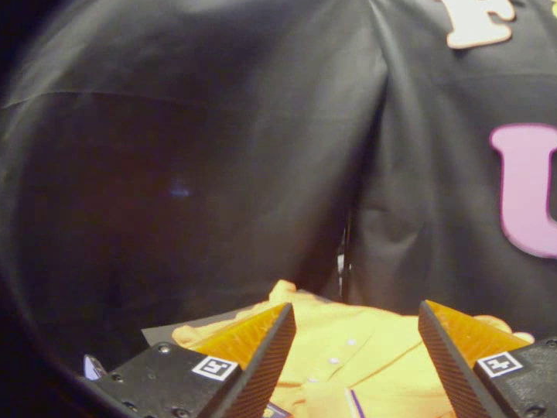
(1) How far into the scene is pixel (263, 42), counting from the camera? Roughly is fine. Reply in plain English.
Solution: 431 mm.
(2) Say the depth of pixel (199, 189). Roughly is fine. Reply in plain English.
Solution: Roughly 431 mm from the viewpoint.
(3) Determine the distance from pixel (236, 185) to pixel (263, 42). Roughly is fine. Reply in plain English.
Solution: approx 346 mm
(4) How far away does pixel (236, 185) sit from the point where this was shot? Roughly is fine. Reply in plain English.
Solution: Maybe 449 mm.
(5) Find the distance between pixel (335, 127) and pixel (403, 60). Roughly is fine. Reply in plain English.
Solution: Close to 304 mm.
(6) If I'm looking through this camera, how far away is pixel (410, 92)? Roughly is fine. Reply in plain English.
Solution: 482 mm, roughly.
